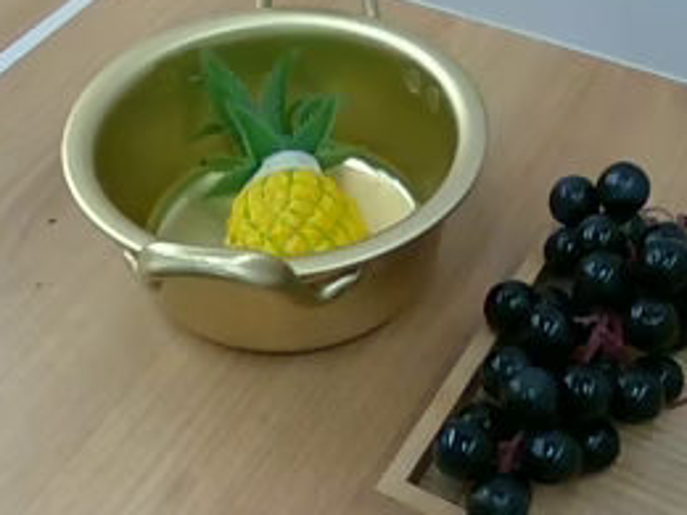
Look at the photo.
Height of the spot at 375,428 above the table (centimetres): 0
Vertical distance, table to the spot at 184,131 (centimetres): 3
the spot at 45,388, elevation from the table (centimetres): 0
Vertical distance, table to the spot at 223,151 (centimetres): 2
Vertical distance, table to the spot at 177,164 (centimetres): 2
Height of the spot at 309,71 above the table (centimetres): 5
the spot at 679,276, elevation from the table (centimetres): 6
